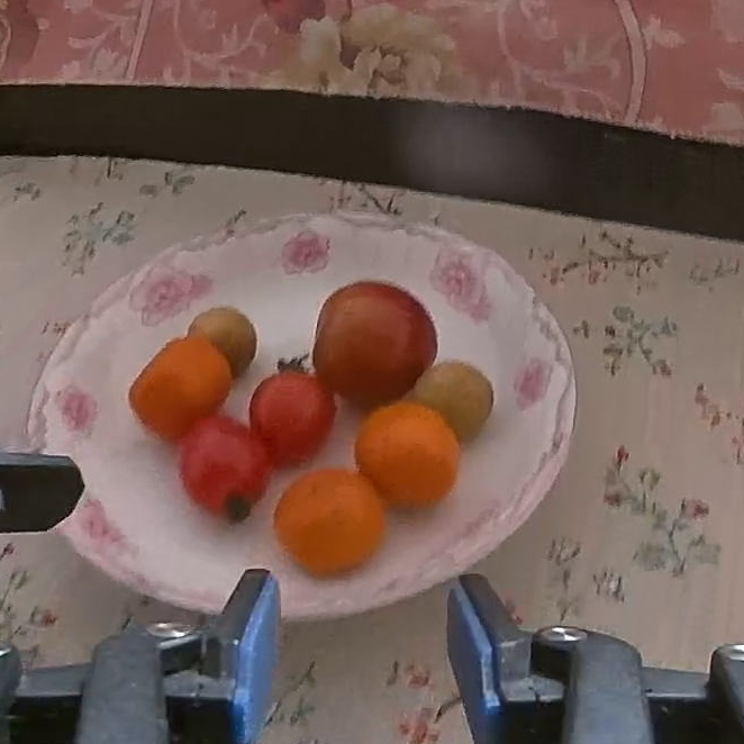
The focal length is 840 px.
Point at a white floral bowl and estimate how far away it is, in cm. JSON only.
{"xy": [137, 528], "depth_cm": 25.8}
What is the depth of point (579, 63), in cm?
32.3
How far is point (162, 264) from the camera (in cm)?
32.1
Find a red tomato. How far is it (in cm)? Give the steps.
Location: (225, 468)
Edges: (198, 504), (248, 428)
Size in the image = √((248 − 198)² + (504 − 428)²) = 91 px
Real size ≈ 2.8 cm
Distance from the camera = focal length × real size ÷ size in the image = 840 × 2.8 ÷ 91 = 25.8 cm
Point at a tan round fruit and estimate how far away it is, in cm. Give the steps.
Location: (455, 391)
Edges: (428, 370), (487, 421)
Size in the image = √((487 − 428)² + (421 − 370)²) = 78 px
Real size ≈ 2.5 cm
Distance from the camera = focal length × real size ÷ size in the image = 840 × 2.5 ÷ 78 = 26.9 cm
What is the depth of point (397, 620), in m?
0.245
